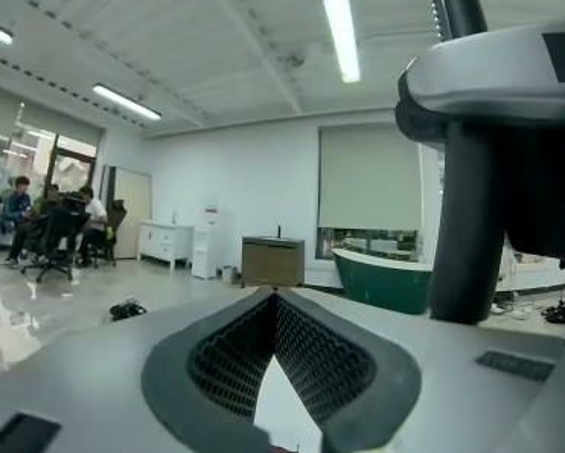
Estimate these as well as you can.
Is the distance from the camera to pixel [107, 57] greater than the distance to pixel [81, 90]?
Nope.
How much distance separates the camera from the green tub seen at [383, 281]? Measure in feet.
8.1 feet.
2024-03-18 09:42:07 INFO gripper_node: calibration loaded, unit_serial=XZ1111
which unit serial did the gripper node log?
XZ1111
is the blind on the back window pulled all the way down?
No, there's a gap at the bottom.
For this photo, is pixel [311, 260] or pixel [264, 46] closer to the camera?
Pixel [264, 46].
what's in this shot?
A wide-angle view past a dark gripper with perforated fingers into a white-walled room, with people sitting at the left, cabinets along the wall, a green bathtub and part of a robot arm on the right.
